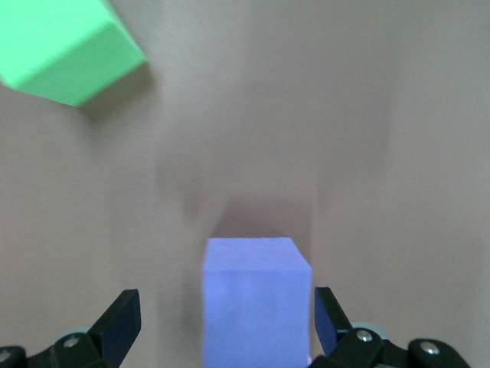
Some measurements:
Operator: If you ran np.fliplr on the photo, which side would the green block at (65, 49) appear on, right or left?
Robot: right
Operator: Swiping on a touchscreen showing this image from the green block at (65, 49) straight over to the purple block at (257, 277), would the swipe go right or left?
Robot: right
